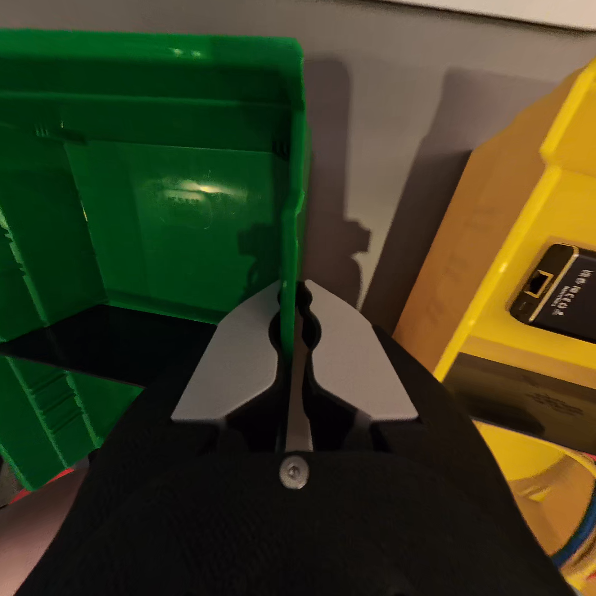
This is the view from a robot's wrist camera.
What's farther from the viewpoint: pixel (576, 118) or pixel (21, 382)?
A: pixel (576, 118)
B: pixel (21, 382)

B

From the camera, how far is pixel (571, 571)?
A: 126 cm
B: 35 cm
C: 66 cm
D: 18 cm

D

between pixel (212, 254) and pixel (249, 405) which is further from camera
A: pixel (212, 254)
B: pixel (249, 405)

A

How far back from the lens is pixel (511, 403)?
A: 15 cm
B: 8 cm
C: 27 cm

A

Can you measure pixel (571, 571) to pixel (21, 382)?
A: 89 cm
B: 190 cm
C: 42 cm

C

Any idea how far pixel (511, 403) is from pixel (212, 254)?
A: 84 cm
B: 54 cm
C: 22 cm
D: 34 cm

C

